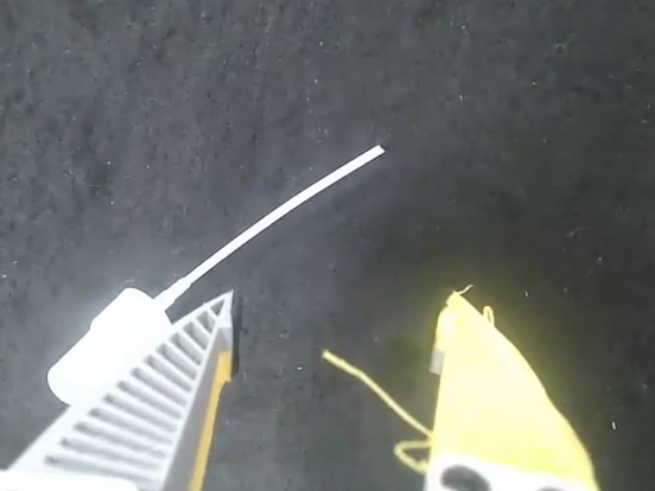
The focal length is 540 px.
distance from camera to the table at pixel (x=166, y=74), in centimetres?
19.0 centimetres

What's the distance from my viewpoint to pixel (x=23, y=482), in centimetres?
7.1 centimetres

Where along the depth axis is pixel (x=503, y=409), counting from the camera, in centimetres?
9.4 centimetres

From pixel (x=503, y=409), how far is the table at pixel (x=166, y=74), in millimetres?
158 millimetres

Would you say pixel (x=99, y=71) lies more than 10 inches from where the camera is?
No

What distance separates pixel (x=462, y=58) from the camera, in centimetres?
19.3 centimetres

